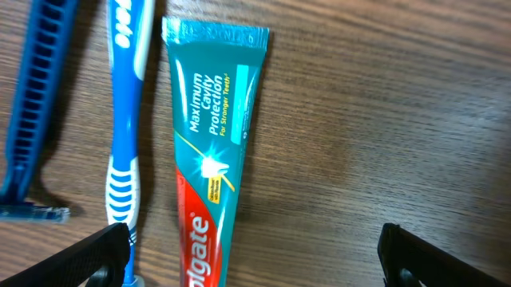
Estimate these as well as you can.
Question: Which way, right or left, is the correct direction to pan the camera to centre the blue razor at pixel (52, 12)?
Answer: left

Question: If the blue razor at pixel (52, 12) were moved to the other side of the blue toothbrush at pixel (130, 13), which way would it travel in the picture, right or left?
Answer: right

